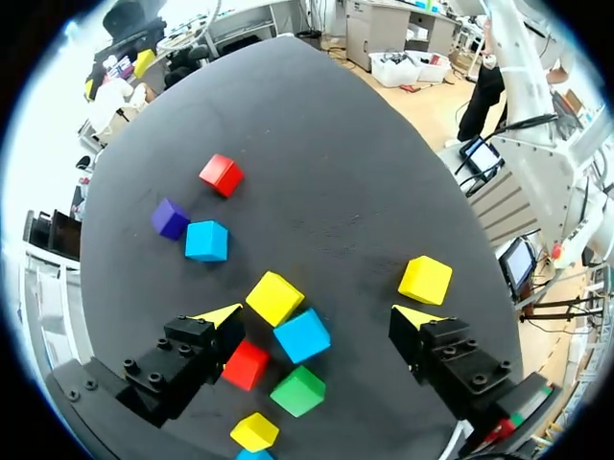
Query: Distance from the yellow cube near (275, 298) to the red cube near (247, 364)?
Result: around 6.2 cm
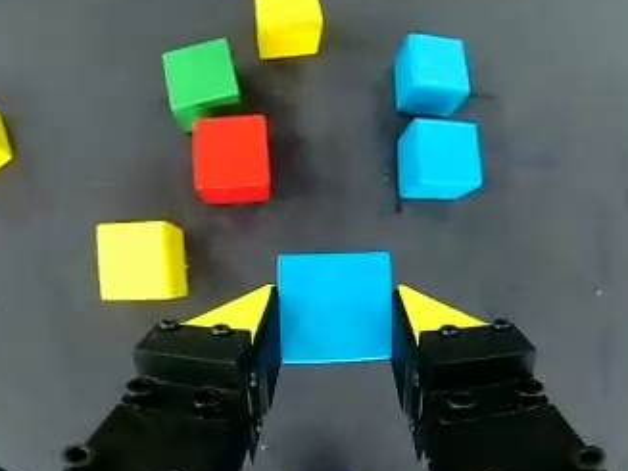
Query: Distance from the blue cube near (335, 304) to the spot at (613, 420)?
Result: around 21.1 cm
